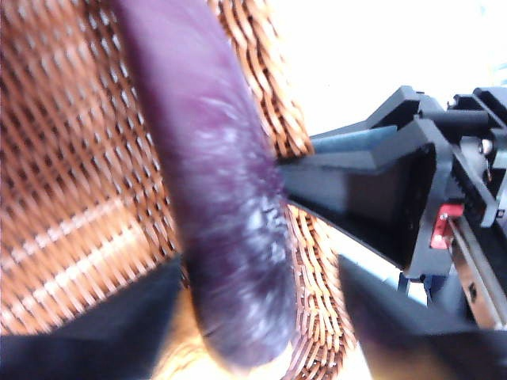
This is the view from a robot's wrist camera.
**Question:** Need to know: does aligning with the weave at (152, 207) require a leftward move of the jaws? Reply YES or NO.
**Answer:** YES

**Question:** Depth of the weave at (152, 207) from the viewer? In centimetres, please. Reply in plain English.
**Answer:** Depth: 19.5 cm.

